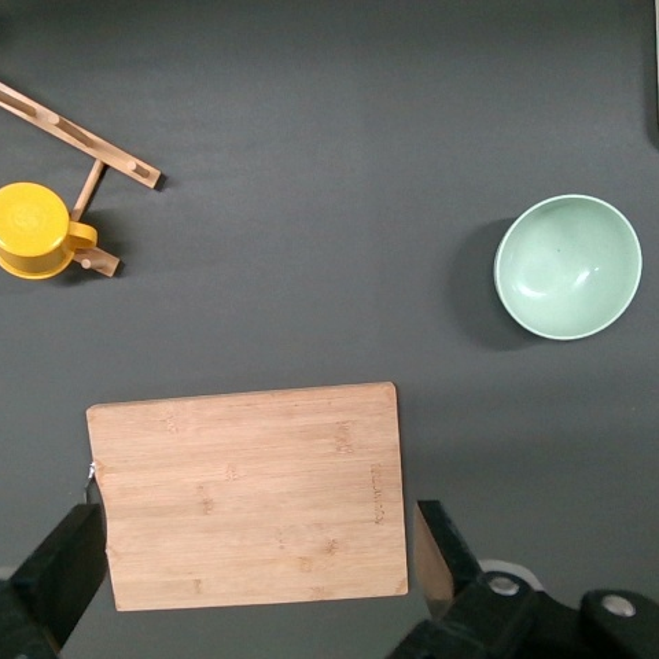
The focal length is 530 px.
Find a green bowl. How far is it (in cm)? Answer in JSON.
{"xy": [570, 254], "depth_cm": 53.4}
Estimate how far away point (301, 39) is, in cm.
52.6
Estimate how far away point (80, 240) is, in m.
0.490
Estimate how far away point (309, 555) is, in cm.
58.0
